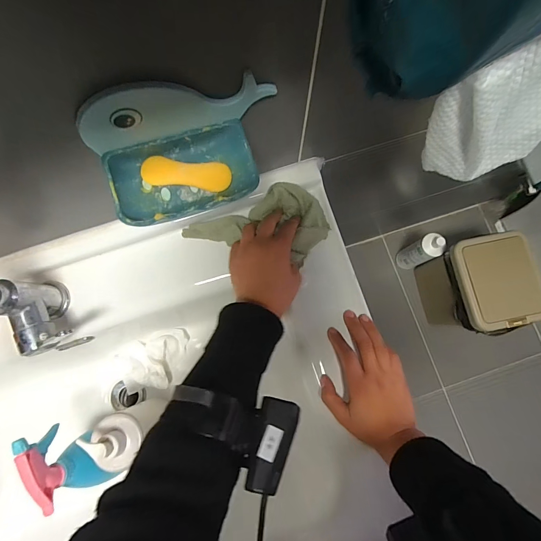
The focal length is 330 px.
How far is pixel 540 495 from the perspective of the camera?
1206mm

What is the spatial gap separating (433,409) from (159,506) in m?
1.229

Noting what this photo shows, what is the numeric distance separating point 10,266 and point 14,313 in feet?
0.338

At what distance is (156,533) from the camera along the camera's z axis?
0.764 feet

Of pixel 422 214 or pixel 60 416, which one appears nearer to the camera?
pixel 60 416

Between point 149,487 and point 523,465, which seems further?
point 523,465

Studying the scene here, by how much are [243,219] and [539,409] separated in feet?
4.704

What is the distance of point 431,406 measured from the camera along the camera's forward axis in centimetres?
121.7

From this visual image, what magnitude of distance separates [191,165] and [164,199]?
0.134 ft

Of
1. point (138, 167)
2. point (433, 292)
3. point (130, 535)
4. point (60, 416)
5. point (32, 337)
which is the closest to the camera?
point (130, 535)

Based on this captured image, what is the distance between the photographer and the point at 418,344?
124.4 cm

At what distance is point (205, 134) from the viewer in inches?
12.32

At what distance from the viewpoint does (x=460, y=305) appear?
3.116ft

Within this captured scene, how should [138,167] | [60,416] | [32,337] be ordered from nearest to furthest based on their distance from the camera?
[138,167] < [32,337] < [60,416]

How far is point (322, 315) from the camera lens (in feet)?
1.473

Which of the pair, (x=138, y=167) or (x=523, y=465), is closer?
(x=138, y=167)

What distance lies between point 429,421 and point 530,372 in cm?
43.8

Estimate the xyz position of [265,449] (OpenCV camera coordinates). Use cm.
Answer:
(-0.4, 14.1, 26.0)

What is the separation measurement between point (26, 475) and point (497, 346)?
4.934ft

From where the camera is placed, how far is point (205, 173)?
1.014 feet

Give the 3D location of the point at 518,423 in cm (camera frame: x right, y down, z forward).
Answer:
(95.5, 58.9, 127.6)

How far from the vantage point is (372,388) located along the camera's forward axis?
0.394 m

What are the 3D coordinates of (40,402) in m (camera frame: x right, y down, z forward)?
(-0.390, 0.224, 0.560)
